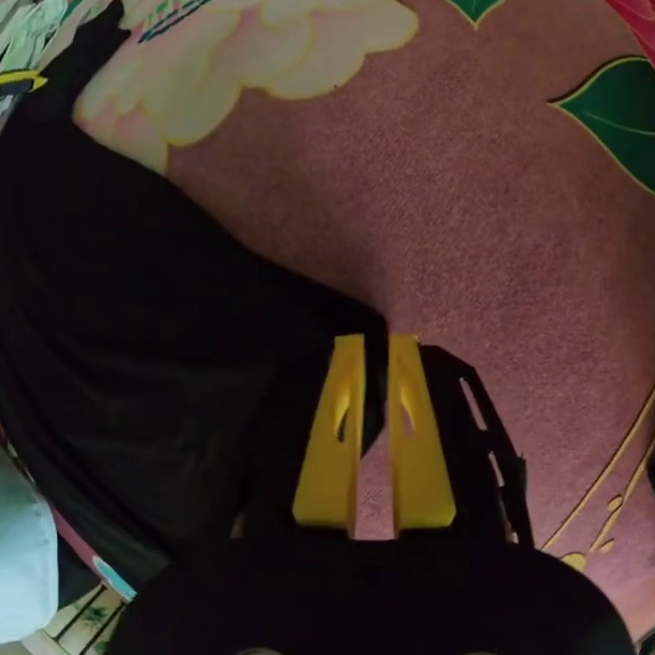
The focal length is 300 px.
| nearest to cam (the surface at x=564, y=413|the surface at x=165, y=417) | The surface at x=564, y=413 |
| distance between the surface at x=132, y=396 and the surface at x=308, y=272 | 6.8 inches |
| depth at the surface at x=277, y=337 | 7.3 inches |
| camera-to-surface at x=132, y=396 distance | 8.4 inches |
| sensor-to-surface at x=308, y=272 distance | 7.3 inches |
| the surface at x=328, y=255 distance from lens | 7.2 inches |
